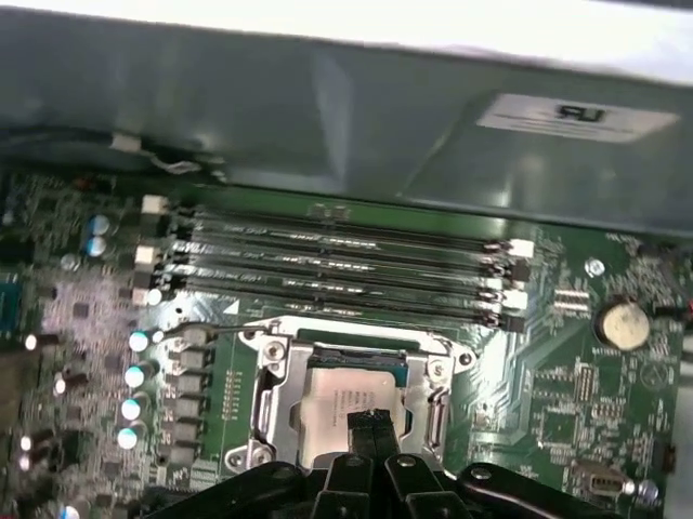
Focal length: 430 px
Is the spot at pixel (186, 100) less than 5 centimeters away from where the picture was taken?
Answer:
no
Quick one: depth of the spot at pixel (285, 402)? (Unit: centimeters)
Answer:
17.2 centimeters
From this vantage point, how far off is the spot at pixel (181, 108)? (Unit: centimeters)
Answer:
10.5 centimeters
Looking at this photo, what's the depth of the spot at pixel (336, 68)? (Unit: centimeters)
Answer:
7.2 centimeters
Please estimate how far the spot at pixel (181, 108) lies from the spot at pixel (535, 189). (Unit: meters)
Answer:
0.107 meters
